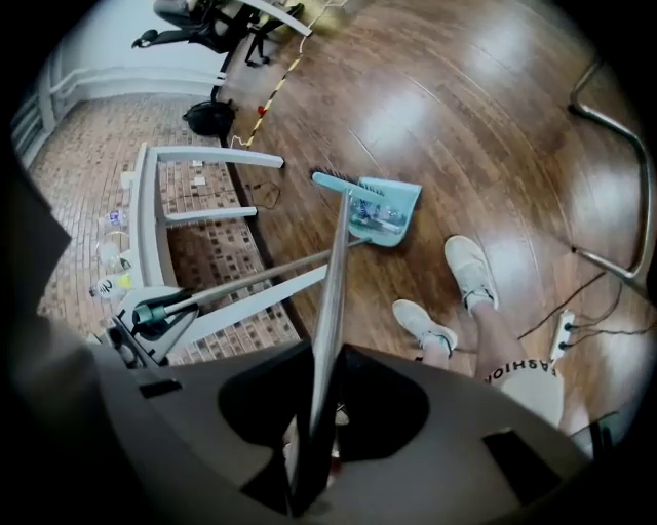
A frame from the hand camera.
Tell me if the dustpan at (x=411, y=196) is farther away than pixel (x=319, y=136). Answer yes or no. no
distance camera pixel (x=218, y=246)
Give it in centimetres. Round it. 96 centimetres
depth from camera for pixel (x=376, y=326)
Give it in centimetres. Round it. 73 centimetres
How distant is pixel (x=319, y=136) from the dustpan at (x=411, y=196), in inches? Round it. 21 inches
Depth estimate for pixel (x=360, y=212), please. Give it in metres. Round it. 0.61 metres
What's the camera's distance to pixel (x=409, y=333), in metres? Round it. 0.62 metres
